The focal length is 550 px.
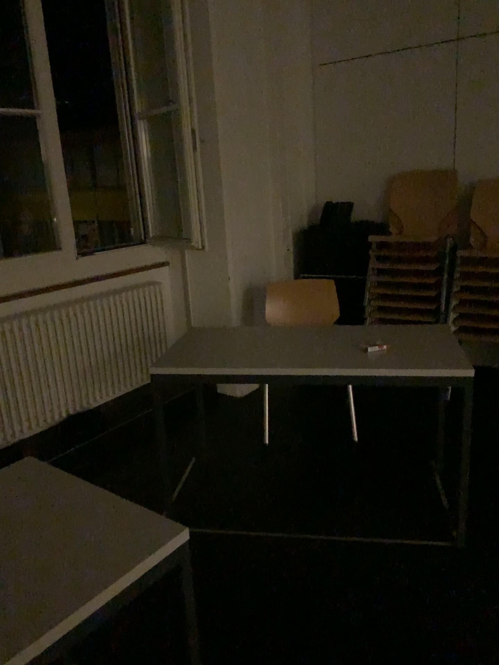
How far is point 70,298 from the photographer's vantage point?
2992 millimetres

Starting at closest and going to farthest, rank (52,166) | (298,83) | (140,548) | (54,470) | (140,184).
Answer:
(140,548) → (54,470) → (52,166) → (140,184) → (298,83)

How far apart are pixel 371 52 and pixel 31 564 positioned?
12.1 feet

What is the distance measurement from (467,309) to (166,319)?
1.89 meters

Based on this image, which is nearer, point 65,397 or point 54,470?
point 54,470

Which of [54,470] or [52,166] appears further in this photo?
[52,166]

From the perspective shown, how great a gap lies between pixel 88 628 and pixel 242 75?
10.6 ft

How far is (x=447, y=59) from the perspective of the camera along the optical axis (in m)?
3.43

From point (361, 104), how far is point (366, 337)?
7.16ft

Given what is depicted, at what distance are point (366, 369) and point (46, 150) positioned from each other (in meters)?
2.09

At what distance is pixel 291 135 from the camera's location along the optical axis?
395 centimetres

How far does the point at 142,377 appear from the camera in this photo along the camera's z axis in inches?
140

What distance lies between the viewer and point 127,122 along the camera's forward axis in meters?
3.40

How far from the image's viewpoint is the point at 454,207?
3604 mm

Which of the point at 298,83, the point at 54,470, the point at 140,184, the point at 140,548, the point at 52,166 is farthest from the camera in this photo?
the point at 298,83

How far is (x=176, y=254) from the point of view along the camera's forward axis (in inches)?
144

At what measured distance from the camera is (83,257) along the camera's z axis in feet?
10.7

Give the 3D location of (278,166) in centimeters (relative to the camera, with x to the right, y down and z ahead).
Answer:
(21, -112, 390)

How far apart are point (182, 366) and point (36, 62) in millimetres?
1870

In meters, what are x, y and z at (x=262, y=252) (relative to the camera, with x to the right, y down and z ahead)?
(0.10, -0.50, 3.79)

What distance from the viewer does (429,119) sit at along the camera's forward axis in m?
3.57

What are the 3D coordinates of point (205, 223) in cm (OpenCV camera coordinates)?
(-26, -61, 333)
